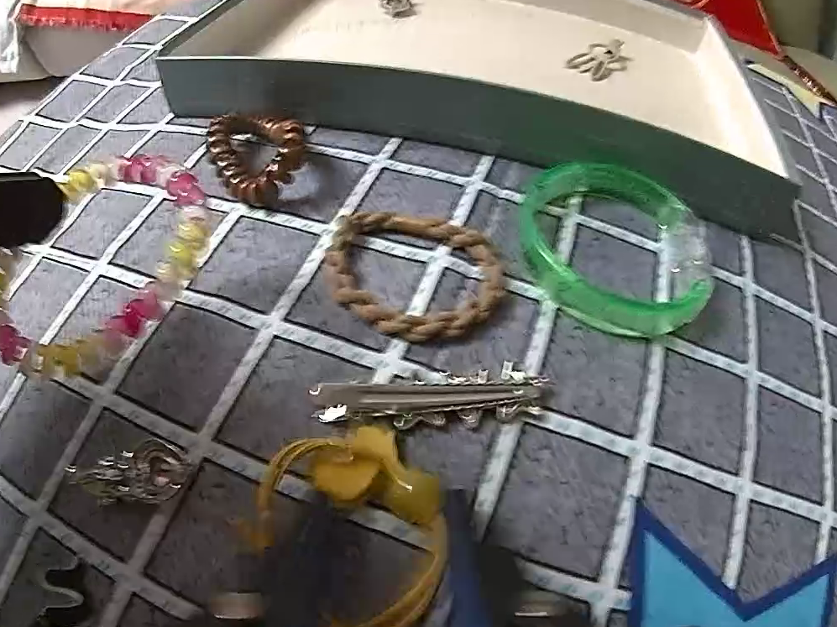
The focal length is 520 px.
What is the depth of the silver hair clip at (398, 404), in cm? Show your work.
Real size ≈ 6.7 cm
Edges: (315, 414), (547, 388)
Apparent size = sqrt((547 - 315)^2 + (414 - 388)^2) = 233 px
Distance = focal length * real size / apparent size = 520 * 6.7 / 233 = 15.0 cm
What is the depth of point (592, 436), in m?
0.139
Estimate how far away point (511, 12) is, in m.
0.274
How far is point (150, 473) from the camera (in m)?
0.134
